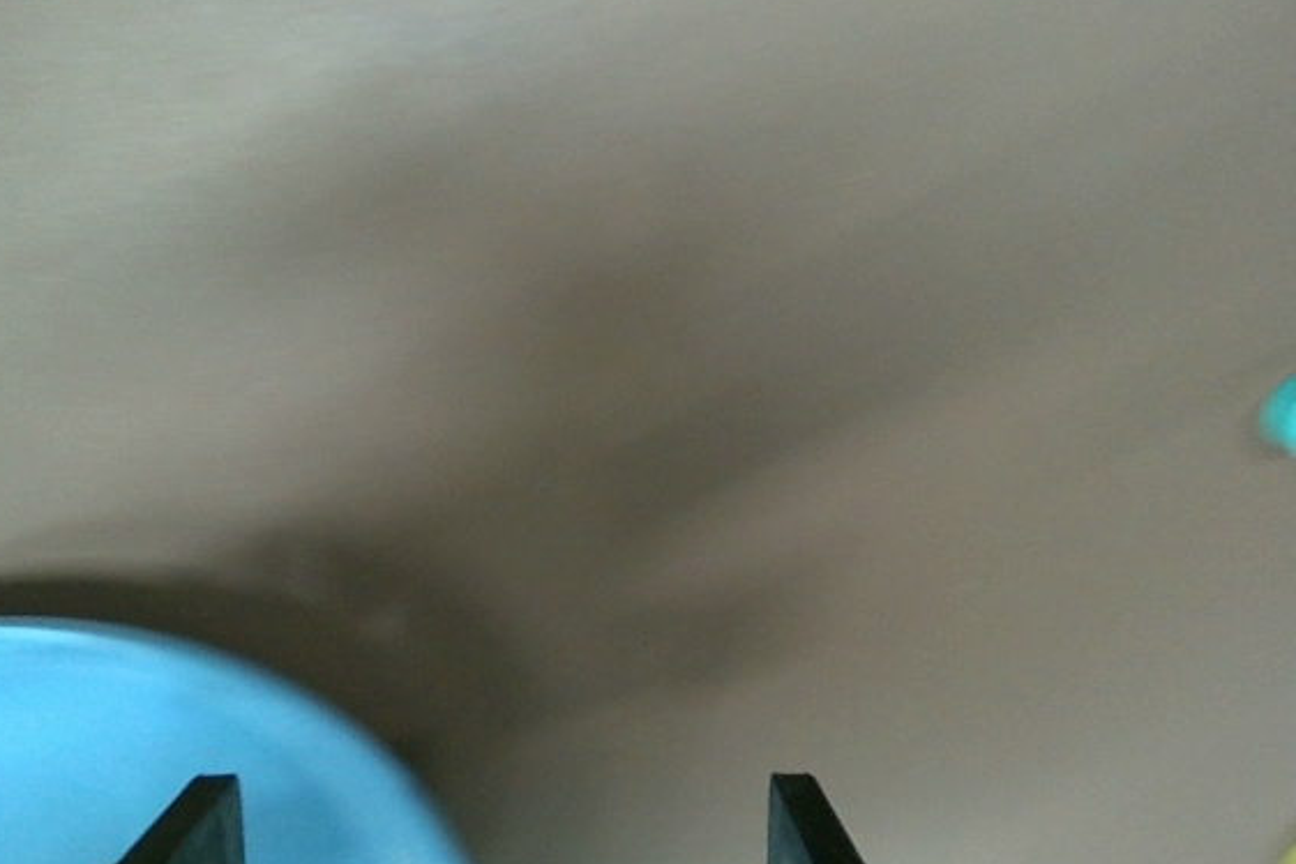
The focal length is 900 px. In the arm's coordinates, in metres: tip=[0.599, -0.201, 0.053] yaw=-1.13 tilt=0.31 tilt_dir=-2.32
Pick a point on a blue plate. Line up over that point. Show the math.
Blue plate: pixel (51, 747)
Spot straight below the gripper: (492, 618)
Offset right in the image ≈ -0.106 m
Offset up in the image ≈ -0.020 m
Image right, in the arm's axes = (cos(yaw), sin(yaw)) = (cos(-1.13), sin(-1.13)) = (0.427, -0.904)
Image up, in the arm's axes = (-sin(yaw), cos(yaw)) = (0.904, 0.427)
Move = offset right × image right + offset up × image up = -0.106 × (0.427, -0.904) + (-0.020) × (0.904, 0.427) = (-0.063, 0.087) m
New position = tip + move = (0.599, -0.201) + (-0.063, 0.087) = (0.536, -0.114) m
Distance to move = √((-0.063)² + 0.087²) = 0.107 m
Already lined up (within 0.02 m)? 0.107 ≥ 0.02, so no
